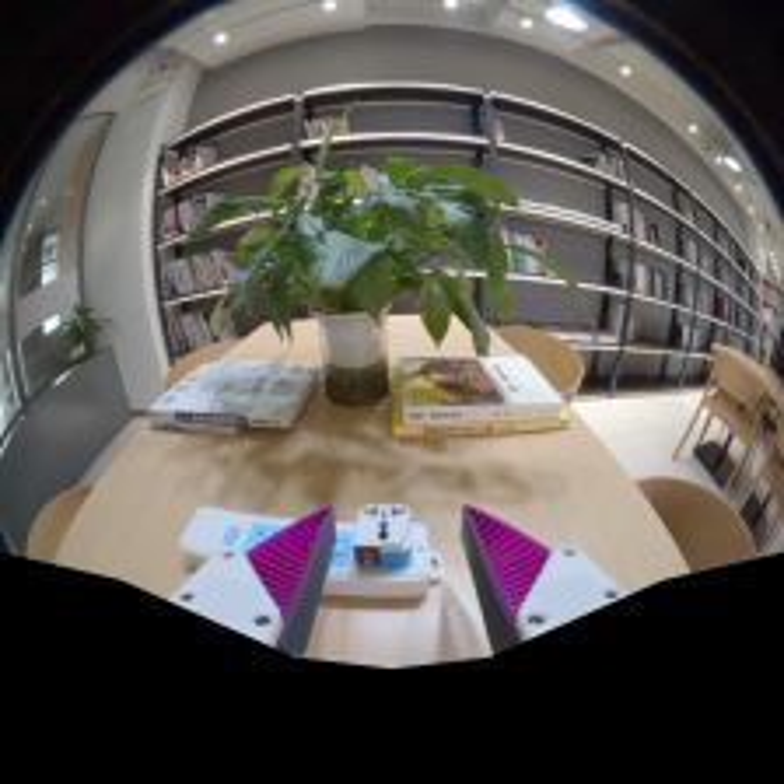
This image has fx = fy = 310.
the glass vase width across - 9 cm
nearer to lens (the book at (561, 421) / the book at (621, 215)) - the book at (561, 421)
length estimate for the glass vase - 13 cm
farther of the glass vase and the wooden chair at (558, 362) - the wooden chair
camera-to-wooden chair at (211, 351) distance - 76 cm
